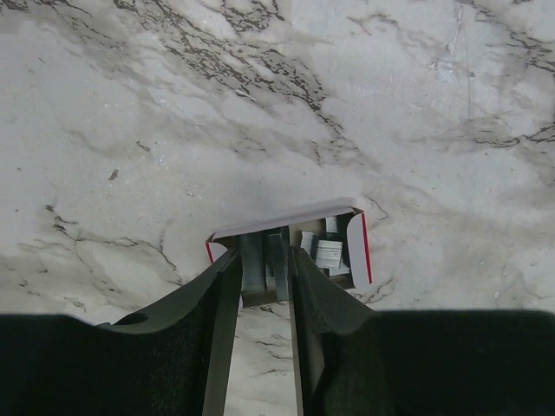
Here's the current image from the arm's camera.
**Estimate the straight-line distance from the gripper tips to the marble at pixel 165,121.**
about 7.1 centimetres

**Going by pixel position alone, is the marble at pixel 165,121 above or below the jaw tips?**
above

